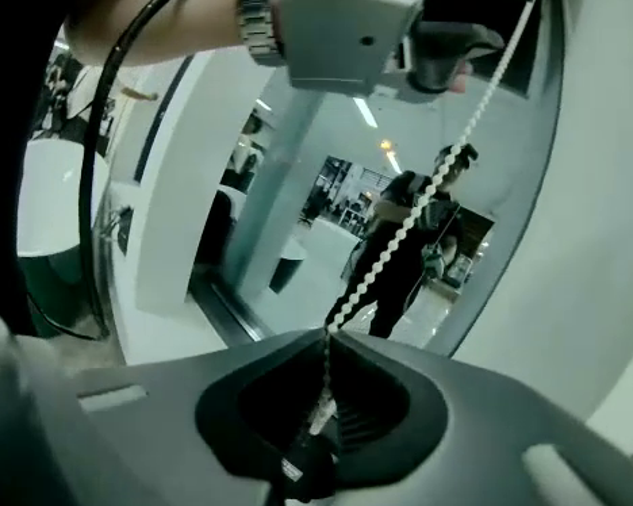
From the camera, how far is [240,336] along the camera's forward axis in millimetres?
672

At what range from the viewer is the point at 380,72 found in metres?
0.082

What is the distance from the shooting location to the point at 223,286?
86.7 centimetres

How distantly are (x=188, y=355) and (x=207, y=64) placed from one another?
2.595 ft

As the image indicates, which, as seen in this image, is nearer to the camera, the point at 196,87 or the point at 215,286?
the point at 196,87

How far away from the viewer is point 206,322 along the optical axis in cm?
68.3

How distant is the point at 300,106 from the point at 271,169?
0.950 feet

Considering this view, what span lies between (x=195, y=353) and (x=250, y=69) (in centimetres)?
84.1

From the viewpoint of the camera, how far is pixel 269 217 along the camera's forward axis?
2.704ft

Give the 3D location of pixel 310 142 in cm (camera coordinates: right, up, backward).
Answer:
(-3.1, 44.8, -76.3)

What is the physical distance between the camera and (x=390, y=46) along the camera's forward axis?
67 mm

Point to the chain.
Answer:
(395, 240)

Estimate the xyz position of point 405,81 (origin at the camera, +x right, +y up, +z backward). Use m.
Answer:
(0.055, 0.109, -0.097)

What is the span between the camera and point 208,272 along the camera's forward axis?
0.899 metres

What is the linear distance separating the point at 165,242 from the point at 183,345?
315 mm

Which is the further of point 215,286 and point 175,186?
point 215,286

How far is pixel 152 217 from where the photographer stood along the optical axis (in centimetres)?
47.9

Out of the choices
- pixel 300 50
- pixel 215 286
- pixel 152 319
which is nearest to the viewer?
pixel 300 50
